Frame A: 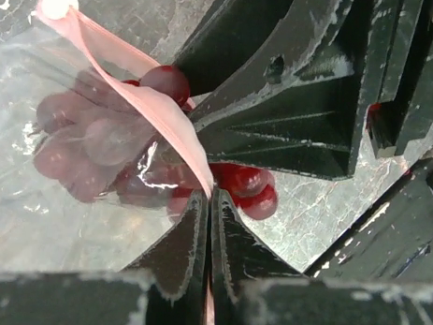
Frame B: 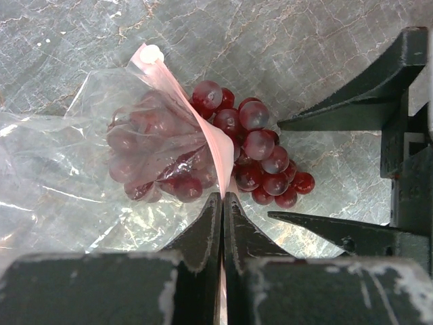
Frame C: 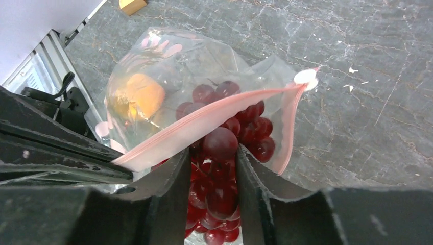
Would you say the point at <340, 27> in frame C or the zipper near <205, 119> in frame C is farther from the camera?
The point at <340, 27> in frame C.
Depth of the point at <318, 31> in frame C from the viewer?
About 319mm.
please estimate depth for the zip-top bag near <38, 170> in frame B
242mm, roughly.
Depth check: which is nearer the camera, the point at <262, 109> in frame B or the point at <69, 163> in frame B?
The point at <262, 109> in frame B.
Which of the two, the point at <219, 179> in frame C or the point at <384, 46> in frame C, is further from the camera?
The point at <384, 46> in frame C is deeper.
